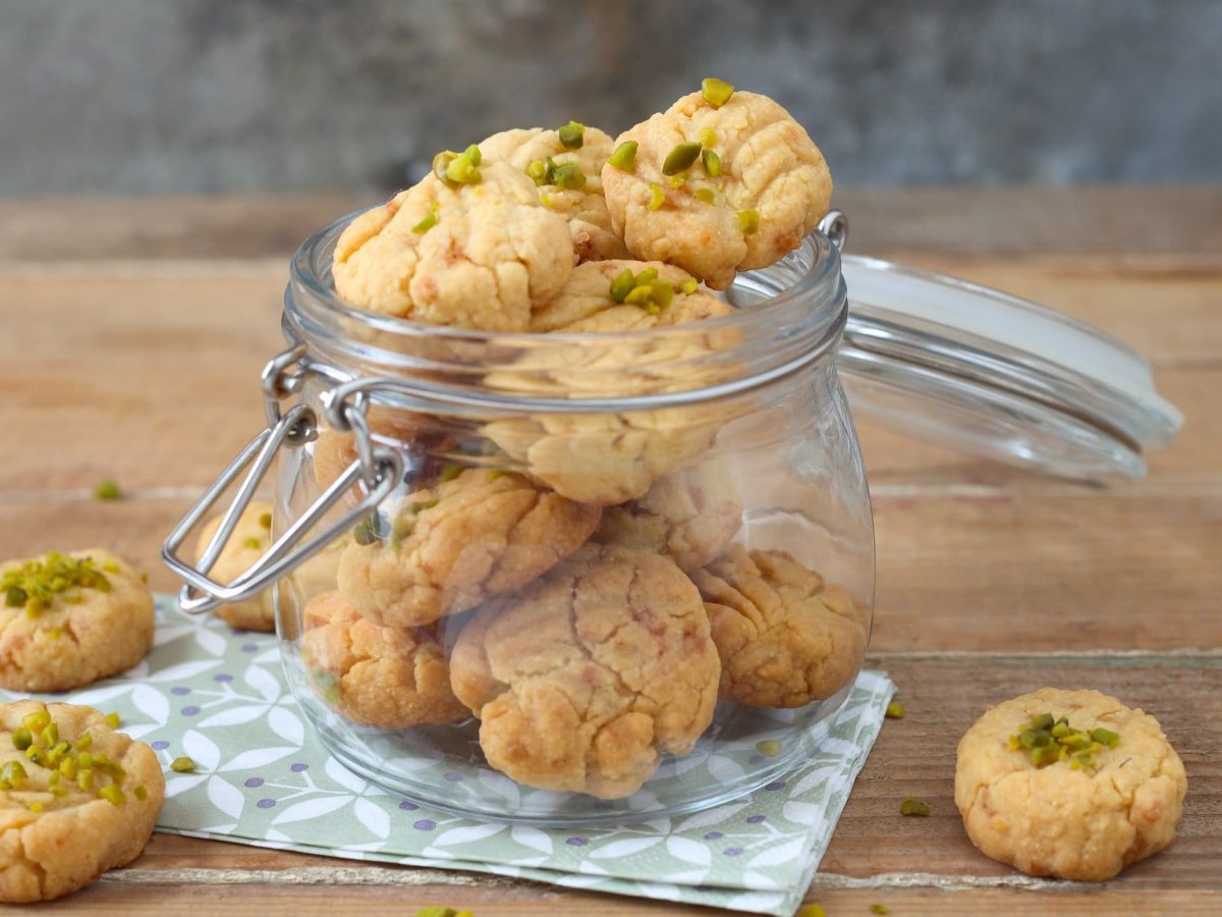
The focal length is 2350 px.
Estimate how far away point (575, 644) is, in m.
0.40
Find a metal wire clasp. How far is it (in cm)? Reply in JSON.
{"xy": [259, 461], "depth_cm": 41.9}
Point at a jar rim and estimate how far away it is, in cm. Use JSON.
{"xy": [759, 329], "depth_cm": 40.0}
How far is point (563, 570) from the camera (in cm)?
40.3
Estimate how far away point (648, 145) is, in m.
0.42
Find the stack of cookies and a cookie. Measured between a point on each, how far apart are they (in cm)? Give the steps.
Stack of cookies: pixel (579, 500), depth ~ 39.8 cm
Cookie: pixel (589, 673), depth ~ 39.7 cm
Gap in the image plane ~ 2.9 cm
Depth gap = 39.8 - 39.7 = 0.1 cm
Total distance = sqrt(gap in the image plane**2 + depth gap**2) = sqrt(2.9**2 + 0.1**2) = 2.9 cm
